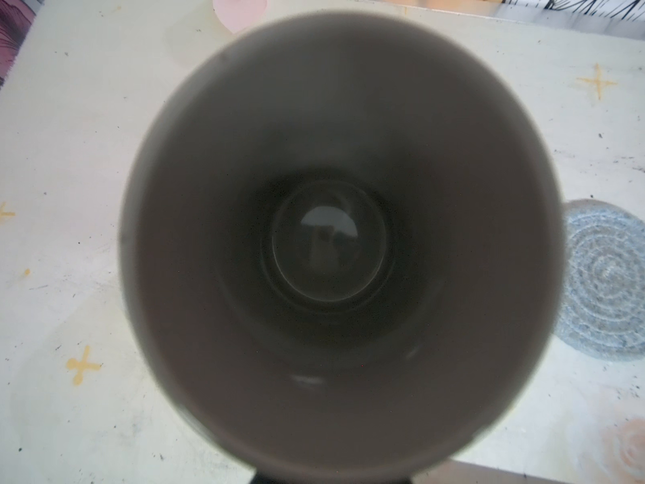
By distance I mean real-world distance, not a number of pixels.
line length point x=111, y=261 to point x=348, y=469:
22.9 cm
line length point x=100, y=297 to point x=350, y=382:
21.2 cm
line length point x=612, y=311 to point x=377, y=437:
22.9 cm
